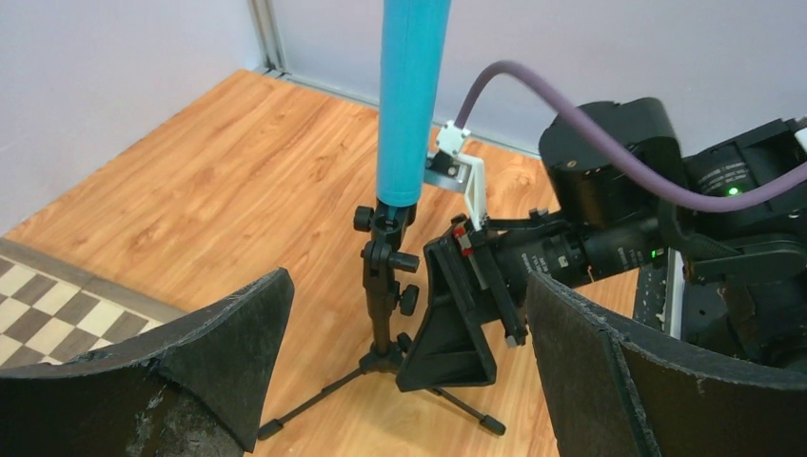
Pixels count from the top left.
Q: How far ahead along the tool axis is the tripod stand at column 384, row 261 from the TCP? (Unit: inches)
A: Approximately 2.6 inches
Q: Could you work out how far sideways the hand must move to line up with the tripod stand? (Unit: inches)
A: Left: 0.6 inches
